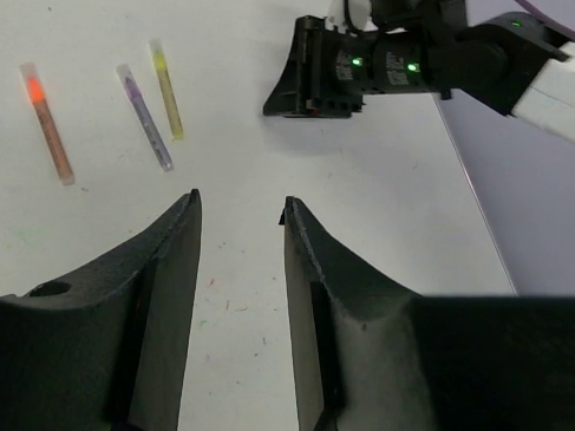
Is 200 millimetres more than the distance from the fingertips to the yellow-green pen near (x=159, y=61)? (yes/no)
no
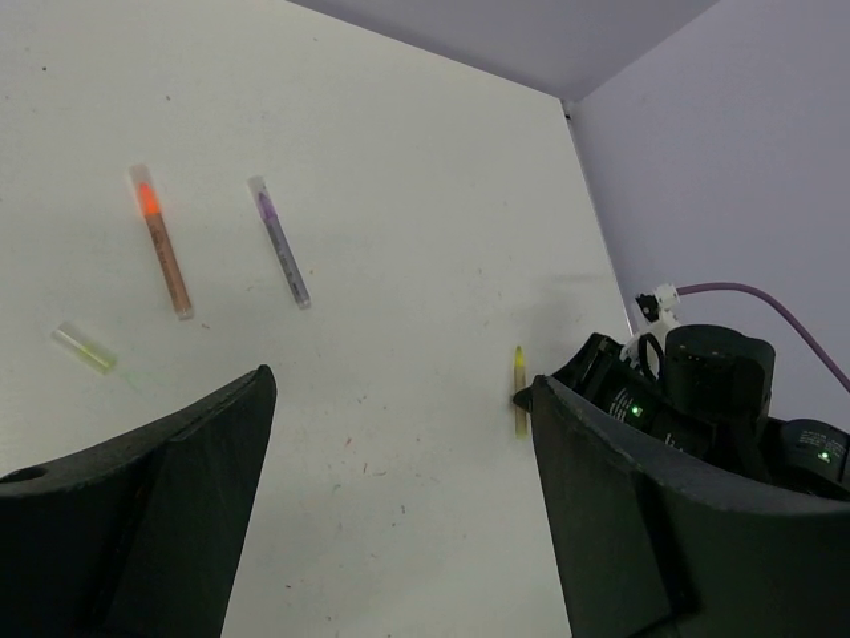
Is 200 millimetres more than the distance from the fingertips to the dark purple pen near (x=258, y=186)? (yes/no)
no
